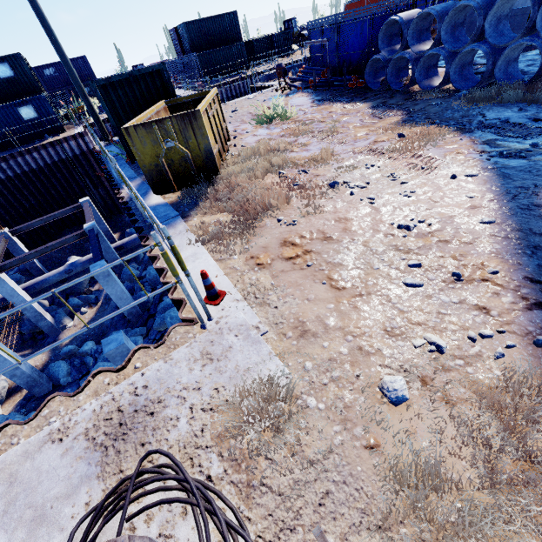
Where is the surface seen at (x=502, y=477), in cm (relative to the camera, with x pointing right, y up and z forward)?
(150, -133, 178)

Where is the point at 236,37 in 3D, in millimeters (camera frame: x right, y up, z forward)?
(-3813, 25555, 30857)

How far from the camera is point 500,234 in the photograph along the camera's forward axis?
3.75m

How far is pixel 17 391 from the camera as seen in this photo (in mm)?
13733

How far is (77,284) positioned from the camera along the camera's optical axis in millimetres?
18669

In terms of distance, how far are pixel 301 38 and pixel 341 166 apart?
41247mm

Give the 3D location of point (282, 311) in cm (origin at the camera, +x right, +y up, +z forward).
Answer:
(14, -52, 349)

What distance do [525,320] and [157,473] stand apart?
3.66 metres

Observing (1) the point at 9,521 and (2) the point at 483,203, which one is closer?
(1) the point at 9,521

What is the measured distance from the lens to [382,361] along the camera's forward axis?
2.64 meters

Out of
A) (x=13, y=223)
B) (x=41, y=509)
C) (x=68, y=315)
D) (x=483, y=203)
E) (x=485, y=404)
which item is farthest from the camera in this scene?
(x=13, y=223)

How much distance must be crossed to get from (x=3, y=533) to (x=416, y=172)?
293 inches

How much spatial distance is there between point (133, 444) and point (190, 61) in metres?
36.6

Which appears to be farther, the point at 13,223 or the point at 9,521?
the point at 13,223

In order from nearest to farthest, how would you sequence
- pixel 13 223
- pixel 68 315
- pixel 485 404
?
pixel 485 404
pixel 68 315
pixel 13 223

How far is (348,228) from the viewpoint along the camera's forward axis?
4538mm

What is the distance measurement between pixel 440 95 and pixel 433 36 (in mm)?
8113

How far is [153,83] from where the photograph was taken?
31.4 ft

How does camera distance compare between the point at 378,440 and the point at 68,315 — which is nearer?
the point at 378,440

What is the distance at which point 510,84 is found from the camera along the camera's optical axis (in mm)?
8390

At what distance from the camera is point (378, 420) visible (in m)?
2.22

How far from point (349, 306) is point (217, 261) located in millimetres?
2326

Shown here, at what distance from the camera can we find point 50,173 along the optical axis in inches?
817
